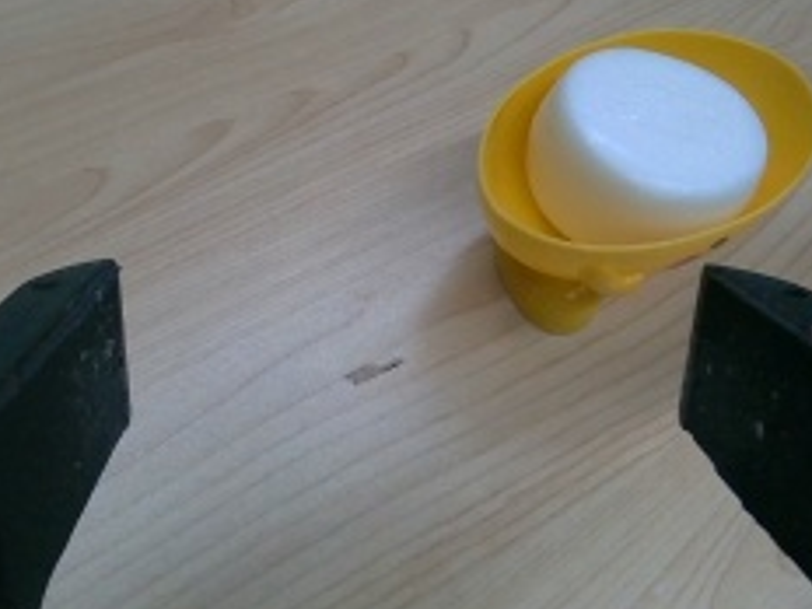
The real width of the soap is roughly 6.5 cm.
